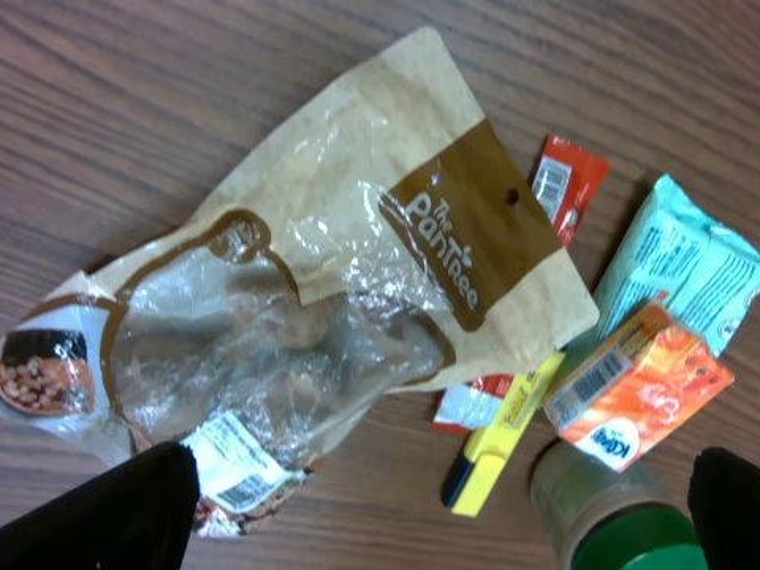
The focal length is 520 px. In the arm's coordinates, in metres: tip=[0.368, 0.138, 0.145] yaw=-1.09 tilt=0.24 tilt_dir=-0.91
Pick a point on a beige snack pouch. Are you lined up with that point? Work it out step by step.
Beige snack pouch: pixel (350, 279)
Spot straight below the gripper: (377, 256)
Error right in the image ≈ -0.010 m
Error up in the image ≈ -0.009 m
Image right, in the arm's axes = (cos(yaw), sin(yaw)) = (cos(-1.09), sin(-1.09)) = (0.462, -0.887)
Image up, in the arm's axes = (-sin(yaw), cos(yaw)) = (0.887, 0.462)
Move = error right · image right + error up · image up = -0.010 · (0.462, -0.887) + (-0.009) · (0.887, 0.462) = (-0.013, 0.005) m
Target = tip + move = (0.368, 0.138) + (-0.013, 0.005) = (0.355, 0.143) m
Length of the move = √((-0.013)² + 0.005²) = 0.014 m
Lined up (within 0.02 m)? 0.014 < 0.02, so yes
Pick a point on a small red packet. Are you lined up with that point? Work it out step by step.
Small red packet: pixel (572, 171)
Spot straight below the gripper: (377, 256)
Error right in the image ≈ 0.091 m
Error up in the image ≈ 0.028 m
Image right, in the arm's axes = (cos(yaw), sin(yaw)) = (cos(-1.09), sin(-1.09)) = (0.462, -0.887)
Image up, in the arm's axes = (-sin(yaw), cos(yaw)) = (0.887, 0.462)
Move = error right · image right + error up · image up = 0.091 · (0.462, -0.887) + 0.028 · (0.887, 0.462) = (0.067, -0.068) m
Target = tip + move = (0.368, 0.138) + (0.067, -0.068) = (0.435, 0.070) m
Length of the move = √(0.067² + (-0.068)²) = 0.095 m
Lined up (within 0.02 m)? 0.095 ≥ 0.02, so no
